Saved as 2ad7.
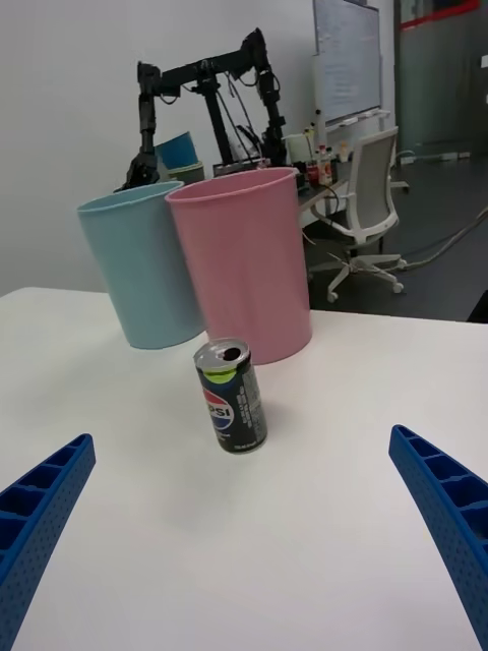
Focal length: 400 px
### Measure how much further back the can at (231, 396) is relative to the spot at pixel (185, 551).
0.05 m

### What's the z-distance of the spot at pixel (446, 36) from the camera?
5.39 m

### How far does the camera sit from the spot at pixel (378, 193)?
2.44 m

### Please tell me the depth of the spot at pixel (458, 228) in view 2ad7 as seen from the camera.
3.32 m

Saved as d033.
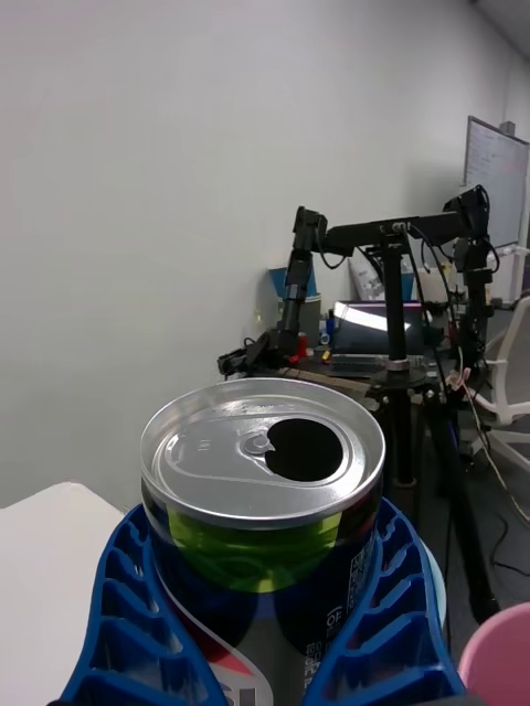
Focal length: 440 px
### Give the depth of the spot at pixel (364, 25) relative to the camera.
2.17 m

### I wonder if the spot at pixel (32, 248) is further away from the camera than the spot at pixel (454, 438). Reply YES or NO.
YES

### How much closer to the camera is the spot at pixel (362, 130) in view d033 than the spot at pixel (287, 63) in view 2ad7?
0.83 m

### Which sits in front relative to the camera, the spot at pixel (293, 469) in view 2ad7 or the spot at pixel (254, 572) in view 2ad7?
The spot at pixel (254, 572) in view 2ad7

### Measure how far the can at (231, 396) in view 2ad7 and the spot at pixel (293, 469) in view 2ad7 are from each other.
0.09 m

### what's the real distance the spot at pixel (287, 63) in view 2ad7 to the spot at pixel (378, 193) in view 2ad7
1.51 m

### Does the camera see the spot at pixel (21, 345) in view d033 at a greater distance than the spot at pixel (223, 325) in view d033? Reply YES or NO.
NO

